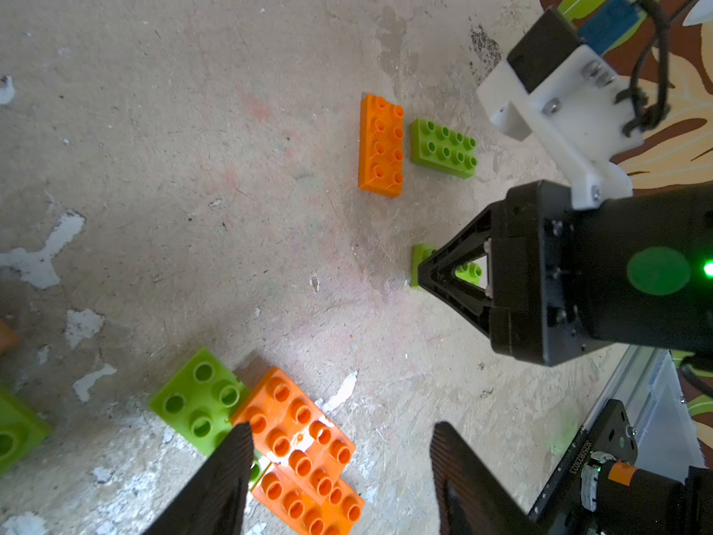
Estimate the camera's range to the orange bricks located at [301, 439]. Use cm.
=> 15.5 cm or so.
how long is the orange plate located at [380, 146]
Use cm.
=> About 6.5 cm, I think.
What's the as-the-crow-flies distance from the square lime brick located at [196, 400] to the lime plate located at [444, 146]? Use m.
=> Estimated: 0.237 m.
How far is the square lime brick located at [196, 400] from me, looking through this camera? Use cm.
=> Somewhere near 14.2 cm.
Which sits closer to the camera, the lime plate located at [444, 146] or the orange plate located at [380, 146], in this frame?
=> It looks like the orange plate is nearer.
